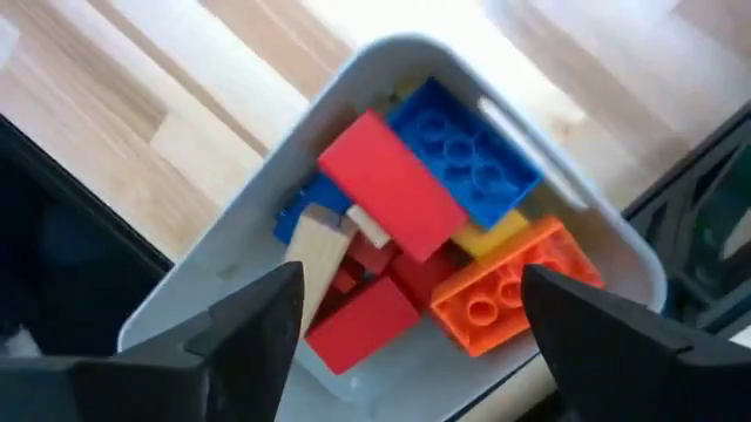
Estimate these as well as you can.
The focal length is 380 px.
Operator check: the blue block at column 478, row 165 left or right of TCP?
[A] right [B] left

A

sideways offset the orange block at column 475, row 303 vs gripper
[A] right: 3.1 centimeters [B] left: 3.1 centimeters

A

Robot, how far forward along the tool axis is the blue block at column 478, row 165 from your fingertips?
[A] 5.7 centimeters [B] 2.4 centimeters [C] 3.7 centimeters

A

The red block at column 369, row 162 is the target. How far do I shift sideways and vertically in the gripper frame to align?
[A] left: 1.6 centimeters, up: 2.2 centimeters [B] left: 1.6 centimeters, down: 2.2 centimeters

A

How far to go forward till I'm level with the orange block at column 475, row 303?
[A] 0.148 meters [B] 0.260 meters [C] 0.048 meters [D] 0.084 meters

C

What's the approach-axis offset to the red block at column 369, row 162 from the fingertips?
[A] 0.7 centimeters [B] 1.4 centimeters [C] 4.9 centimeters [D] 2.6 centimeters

C

